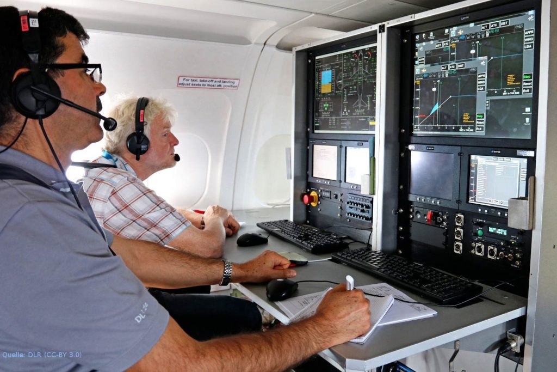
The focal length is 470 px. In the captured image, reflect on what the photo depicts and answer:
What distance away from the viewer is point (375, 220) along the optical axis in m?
2.23

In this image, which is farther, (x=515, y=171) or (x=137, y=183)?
(x=137, y=183)

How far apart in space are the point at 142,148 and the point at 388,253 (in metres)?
1.37

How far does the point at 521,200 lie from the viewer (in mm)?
1547

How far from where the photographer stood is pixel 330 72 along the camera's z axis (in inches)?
105

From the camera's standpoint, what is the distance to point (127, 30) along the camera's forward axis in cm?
301

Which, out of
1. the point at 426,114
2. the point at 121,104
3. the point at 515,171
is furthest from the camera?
the point at 121,104

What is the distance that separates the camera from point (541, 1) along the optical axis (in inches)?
60.8

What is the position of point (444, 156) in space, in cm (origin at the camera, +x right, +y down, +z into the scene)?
(70, -13, 198)

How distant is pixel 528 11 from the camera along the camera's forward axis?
1.62 m

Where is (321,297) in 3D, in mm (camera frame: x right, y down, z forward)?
(150, 391, 1652)

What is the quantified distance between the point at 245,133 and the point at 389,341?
2.63 metres

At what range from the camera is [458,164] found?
1910mm

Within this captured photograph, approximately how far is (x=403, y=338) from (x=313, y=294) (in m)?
0.42

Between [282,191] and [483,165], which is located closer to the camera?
[483,165]

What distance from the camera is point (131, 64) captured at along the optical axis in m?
3.15

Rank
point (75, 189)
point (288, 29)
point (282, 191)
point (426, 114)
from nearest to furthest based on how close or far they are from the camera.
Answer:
point (75, 189), point (426, 114), point (288, 29), point (282, 191)

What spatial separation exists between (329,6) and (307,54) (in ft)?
1.37

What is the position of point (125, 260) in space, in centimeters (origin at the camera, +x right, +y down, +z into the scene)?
(-60, 29, 185)

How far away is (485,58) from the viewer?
5.85ft

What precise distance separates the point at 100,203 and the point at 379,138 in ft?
4.34

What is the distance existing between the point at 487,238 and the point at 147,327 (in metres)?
1.33

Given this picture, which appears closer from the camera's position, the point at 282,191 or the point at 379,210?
the point at 379,210
